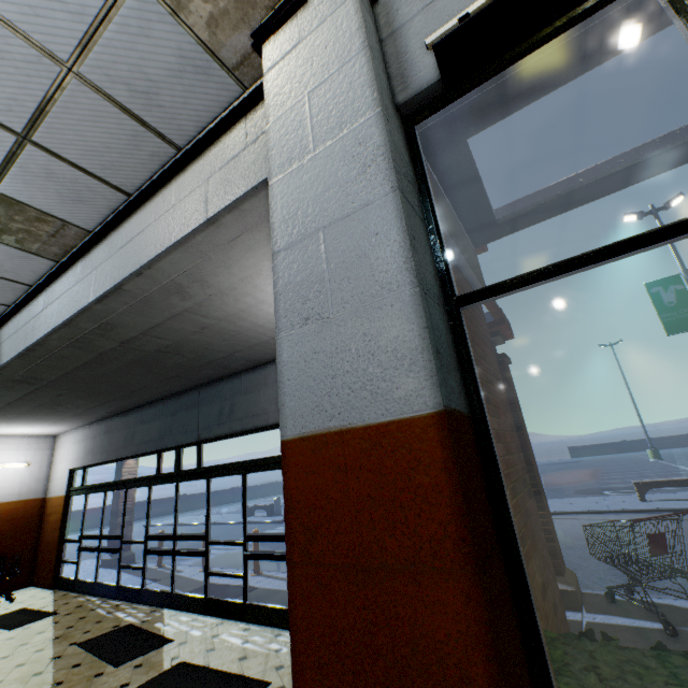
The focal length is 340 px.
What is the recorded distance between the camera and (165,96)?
273cm

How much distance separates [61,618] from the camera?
6.53m

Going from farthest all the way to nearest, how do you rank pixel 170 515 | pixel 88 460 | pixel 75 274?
pixel 170 515 > pixel 88 460 > pixel 75 274

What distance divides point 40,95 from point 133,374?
14.3ft

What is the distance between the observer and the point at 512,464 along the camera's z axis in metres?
3.21

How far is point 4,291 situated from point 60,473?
7.43 metres

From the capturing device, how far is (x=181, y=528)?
63.9 feet

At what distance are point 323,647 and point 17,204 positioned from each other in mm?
4764

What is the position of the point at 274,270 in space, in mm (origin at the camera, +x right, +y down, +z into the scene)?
(-341, -362, 1693)

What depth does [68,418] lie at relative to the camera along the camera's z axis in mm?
8641

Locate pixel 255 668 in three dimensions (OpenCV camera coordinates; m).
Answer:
(-1.04, 3.82, 4.05)

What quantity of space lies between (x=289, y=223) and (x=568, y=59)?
1.59m

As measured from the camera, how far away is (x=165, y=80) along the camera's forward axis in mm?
2619

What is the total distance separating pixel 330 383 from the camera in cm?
135

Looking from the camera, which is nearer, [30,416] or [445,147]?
[445,147]

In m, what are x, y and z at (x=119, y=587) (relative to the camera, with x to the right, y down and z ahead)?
(-4.77, 5.18, 7.32)

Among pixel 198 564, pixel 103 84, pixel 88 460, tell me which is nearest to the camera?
pixel 103 84

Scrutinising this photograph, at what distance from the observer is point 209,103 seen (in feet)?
9.25

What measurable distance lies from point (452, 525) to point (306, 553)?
0.56 meters

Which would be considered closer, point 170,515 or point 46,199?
point 46,199

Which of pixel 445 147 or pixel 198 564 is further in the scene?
pixel 198 564

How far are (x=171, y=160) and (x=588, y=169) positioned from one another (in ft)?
11.7

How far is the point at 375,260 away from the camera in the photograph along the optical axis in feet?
4.49
